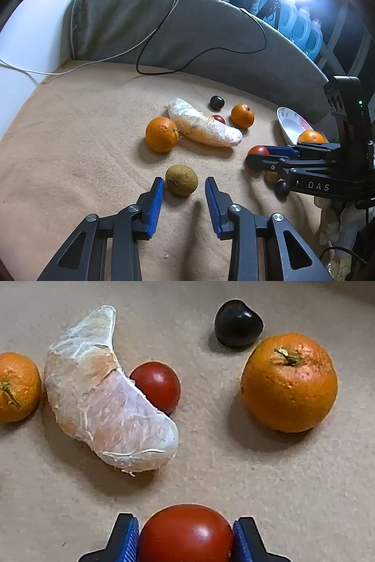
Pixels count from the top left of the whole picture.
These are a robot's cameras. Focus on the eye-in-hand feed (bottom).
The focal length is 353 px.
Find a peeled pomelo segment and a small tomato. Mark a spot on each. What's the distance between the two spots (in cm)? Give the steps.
Peeled pomelo segment: at (105, 403), depth ≈ 14.2 cm
Small tomato: at (157, 386), depth ≈ 14.9 cm
Gap across the image ≈ 2.3 cm
Depth gap = 14.9 - 14.2 = 0.7 cm
Total distance = sqrt(gap across the image^2 + depth gap^2) = sqrt(2.3^2 + 0.7^2) = 2.4 cm
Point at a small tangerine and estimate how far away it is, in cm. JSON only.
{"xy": [8, 387], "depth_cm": 15.8}
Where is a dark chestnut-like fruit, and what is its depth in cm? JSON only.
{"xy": [239, 323], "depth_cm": 16.4}
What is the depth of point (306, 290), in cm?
19.1
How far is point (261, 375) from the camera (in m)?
0.13
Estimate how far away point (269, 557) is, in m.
0.10
